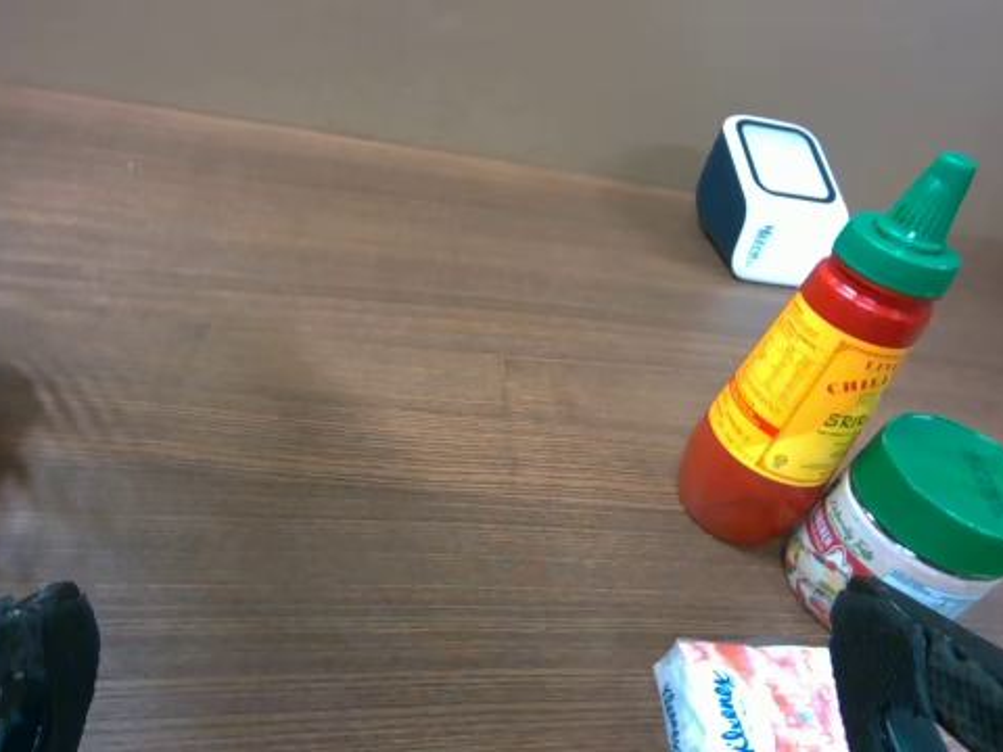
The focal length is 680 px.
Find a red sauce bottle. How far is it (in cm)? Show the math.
Position in the image: (782, 425)
Edges: (706, 531), (975, 165)
Apparent size = sqrt((975 - 706)^2 + (531 - 165)^2) = 454 px
Actual size ≈ 18.0 cm
Depth = focal length * actual size / apparent size = 680 * 18.0 / 454 = 27.0 cm
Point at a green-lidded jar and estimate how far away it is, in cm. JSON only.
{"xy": [935, 514], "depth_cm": 24.2}
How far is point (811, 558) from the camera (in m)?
0.29
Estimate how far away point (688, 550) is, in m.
0.31
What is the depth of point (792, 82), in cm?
57.9
